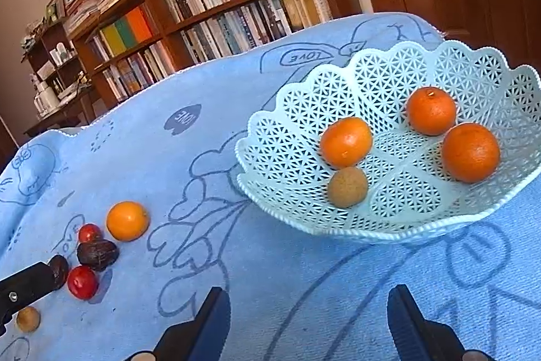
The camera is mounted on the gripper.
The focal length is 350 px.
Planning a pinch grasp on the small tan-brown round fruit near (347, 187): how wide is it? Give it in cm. about 2.8 cm
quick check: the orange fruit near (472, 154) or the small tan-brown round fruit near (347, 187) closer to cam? the orange fruit
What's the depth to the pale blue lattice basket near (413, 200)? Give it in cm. about 21.6 cm
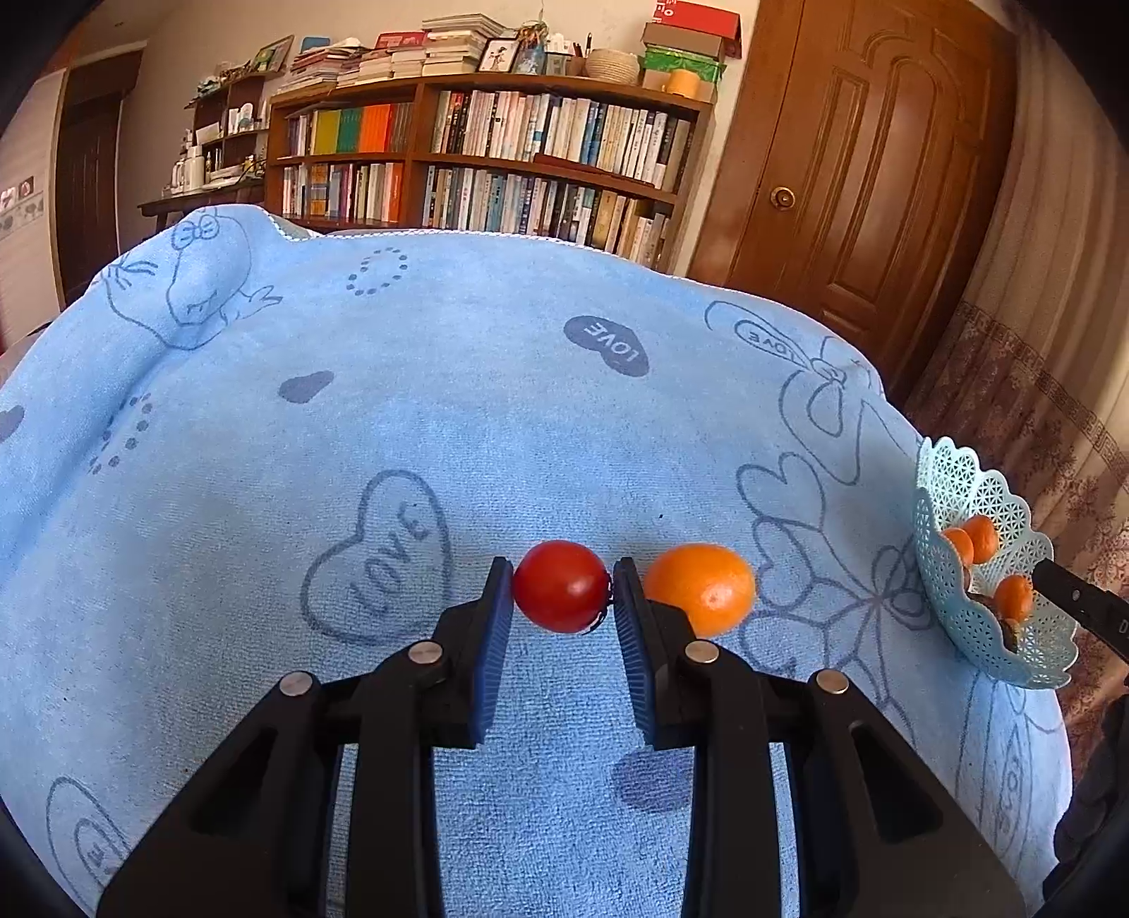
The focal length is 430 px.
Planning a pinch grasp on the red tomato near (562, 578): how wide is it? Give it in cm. about 2.6 cm
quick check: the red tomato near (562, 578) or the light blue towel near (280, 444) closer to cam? the red tomato
